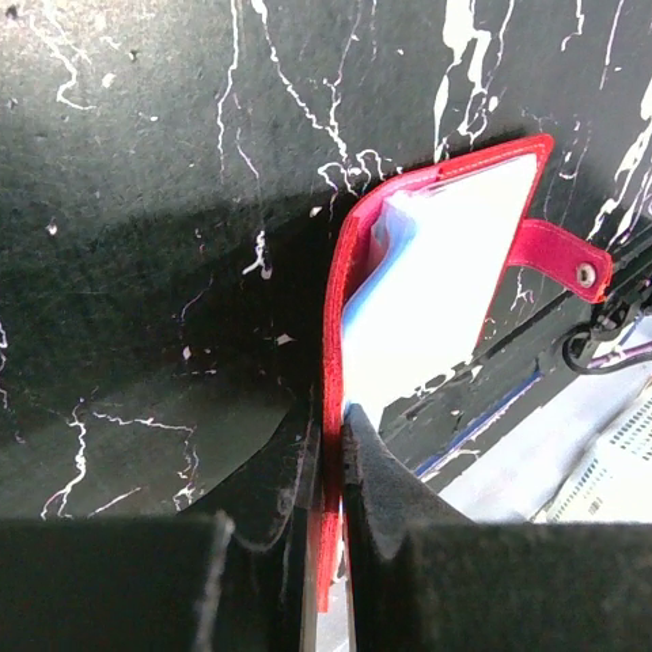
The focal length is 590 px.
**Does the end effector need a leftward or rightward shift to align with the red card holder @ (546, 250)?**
I'd say right.

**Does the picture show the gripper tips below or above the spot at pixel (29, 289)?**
In the picture, the gripper tips are below the spot at pixel (29, 289).

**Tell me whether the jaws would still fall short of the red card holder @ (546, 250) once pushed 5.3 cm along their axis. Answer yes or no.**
Yes.

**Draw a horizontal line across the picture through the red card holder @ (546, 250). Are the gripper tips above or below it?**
In the picture, the gripper tips are below the red card holder @ (546, 250).

